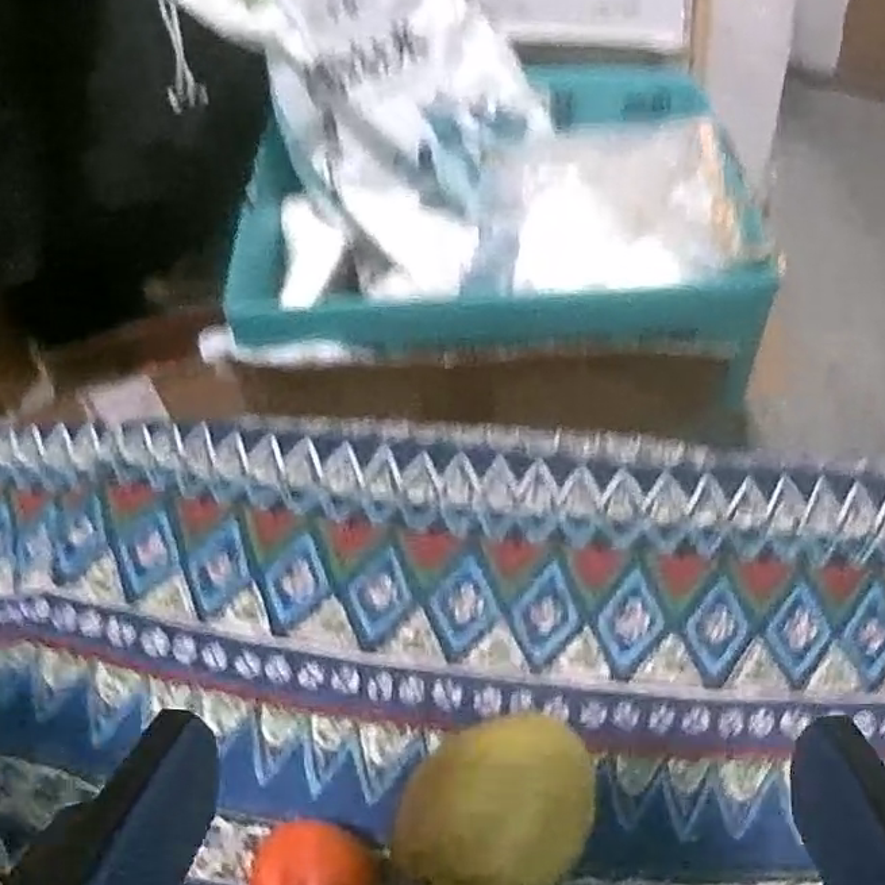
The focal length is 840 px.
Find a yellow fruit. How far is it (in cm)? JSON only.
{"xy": [491, 826], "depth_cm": 24.8}
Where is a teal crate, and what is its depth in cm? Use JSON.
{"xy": [724, 314], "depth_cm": 50.2}
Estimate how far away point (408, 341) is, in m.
0.51
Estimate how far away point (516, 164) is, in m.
0.51
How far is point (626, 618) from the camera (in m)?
0.35
